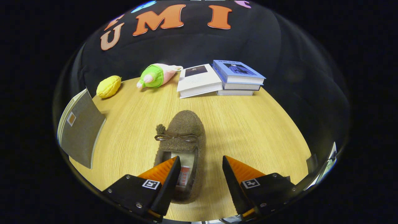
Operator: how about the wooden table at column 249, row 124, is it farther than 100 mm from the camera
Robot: yes
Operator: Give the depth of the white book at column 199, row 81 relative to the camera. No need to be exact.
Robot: 366 mm
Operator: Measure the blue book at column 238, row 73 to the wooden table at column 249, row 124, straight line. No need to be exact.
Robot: 213 mm
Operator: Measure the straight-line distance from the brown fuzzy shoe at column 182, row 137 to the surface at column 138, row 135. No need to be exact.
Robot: 169 mm
